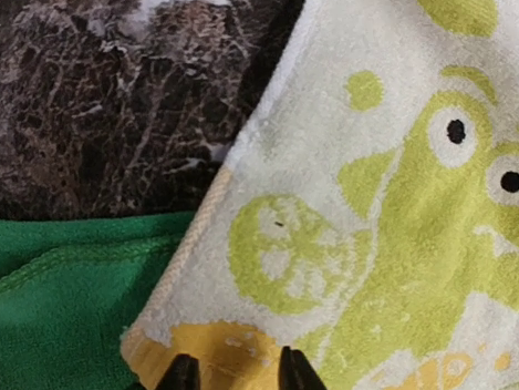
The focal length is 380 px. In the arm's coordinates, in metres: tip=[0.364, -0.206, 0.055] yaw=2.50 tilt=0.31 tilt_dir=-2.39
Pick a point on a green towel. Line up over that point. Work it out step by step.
Green towel: pixel (10, 314)
Spot straight below the gripper: (237, 351)
Offset right in the picture ~ -0.073 m
Offset up in the picture ~ 0.006 m
Picture right, in the arm's axes = (cos(yaw), sin(yaw)) = (cos(2.50), sin(2.50)) = (-0.801, 0.598)
Picture up, in the arm's axes = (-sin(yaw), cos(yaw)) = (-0.598, -0.801)
Move = offset right * picture right + offset up * picture up = -0.073 * (-0.801, 0.598) + 0.006 * (-0.598, -0.801) = (0.055, -0.048) m
Target = tip + move = (0.364, -0.206) + (0.055, -0.048) = (0.419, -0.254) m
Distance to move = sqrt(0.055**2 + (-0.048)**2) = 0.073 m
Lined up to begin with (within 0.02 m)? 0.073 >= 0.02, so no
